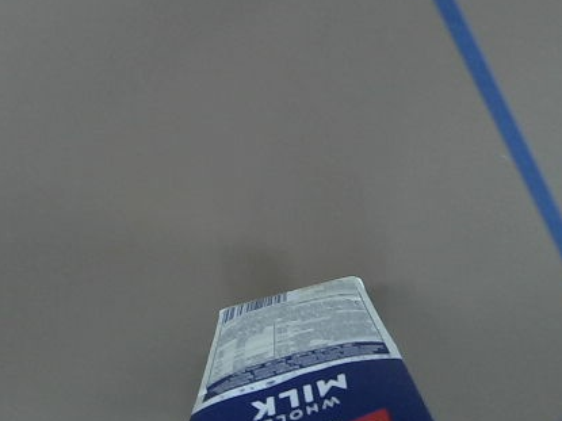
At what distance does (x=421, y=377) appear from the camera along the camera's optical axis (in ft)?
1.157

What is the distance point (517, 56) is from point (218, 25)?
0.156 m

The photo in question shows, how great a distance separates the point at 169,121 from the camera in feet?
1.046

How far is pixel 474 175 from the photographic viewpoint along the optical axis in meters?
0.337

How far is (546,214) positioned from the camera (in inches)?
13.53

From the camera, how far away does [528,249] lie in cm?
34.6

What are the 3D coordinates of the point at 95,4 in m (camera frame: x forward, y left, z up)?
(0.307, 0.093, 0.103)

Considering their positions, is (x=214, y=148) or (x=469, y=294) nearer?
(x=214, y=148)

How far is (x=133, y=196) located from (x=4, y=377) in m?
0.118

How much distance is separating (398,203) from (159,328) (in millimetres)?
143

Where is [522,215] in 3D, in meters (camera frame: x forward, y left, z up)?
(0.343, -0.129, -0.003)

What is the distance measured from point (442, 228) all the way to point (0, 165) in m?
0.232

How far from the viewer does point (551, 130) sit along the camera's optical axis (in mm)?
337

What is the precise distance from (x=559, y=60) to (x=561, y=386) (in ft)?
0.586

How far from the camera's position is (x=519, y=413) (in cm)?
36.0

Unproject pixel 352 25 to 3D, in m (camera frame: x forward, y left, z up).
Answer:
(0.320, -0.037, 0.095)

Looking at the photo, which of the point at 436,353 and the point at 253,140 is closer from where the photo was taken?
the point at 253,140

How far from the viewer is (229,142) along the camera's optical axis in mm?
323

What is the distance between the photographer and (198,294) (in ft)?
1.096

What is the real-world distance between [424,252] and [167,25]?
0.180 m
